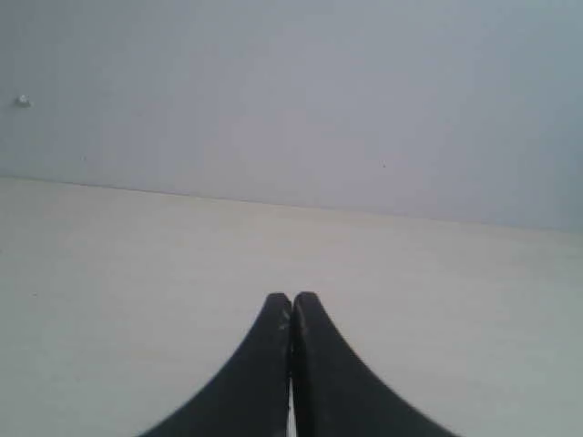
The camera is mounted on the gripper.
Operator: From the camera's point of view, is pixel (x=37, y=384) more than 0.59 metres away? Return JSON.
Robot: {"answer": false}
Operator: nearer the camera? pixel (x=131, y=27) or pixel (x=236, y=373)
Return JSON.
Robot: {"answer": "pixel (x=236, y=373)"}
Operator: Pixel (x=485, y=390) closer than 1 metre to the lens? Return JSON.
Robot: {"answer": true}
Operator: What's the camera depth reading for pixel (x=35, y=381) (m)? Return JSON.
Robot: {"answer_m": 0.363}
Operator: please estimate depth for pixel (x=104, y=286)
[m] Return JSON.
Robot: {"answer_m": 0.484}
